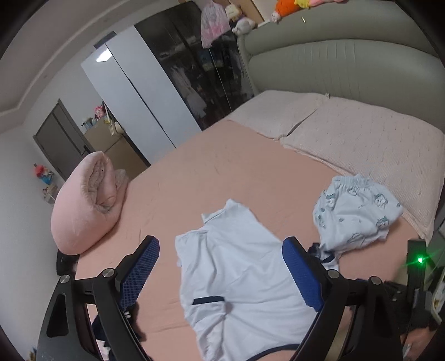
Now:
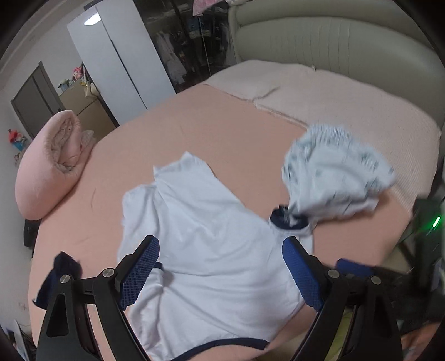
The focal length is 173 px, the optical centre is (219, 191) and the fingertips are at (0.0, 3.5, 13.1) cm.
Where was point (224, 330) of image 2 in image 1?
[275, 340]
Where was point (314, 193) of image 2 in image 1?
[338, 236]
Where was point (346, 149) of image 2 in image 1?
[362, 193]
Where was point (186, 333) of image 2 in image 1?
[246, 347]
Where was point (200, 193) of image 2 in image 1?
[247, 237]
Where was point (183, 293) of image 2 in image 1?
[242, 317]
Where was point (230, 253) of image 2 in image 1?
[278, 283]
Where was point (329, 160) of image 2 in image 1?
[349, 209]
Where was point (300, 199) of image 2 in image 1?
[328, 240]
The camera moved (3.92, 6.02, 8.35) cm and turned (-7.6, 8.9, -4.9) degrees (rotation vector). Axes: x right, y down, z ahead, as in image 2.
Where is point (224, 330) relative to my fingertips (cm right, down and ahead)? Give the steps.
In image 1: (275, 340)
Lens distortion: too large to triangulate
Depth ~ 19.4 cm
Right of the camera ~ 0.7 cm
Down from the camera ~ 20.6 cm
From the fingertips = (right, down, depth) - fingertips = (0.7, 20.6, 19.4) - (0.0, 3.5, 13.1) = (0.7, 17.1, 6.3) cm
Between the fingers? no
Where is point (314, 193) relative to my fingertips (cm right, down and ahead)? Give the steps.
In image 1: (338, 236)
Lens distortion: too large to triangulate
Depth ~ 20.9 cm
Right of the camera ~ 12.9 cm
Down from the camera ~ 0.3 cm
From the fingertips = (right, down, depth) - fingertips = (12.9, 0.3, 20.9) - (0.0, 3.5, 13.1) = (12.9, -3.2, 7.8) cm
Between the fingers? no
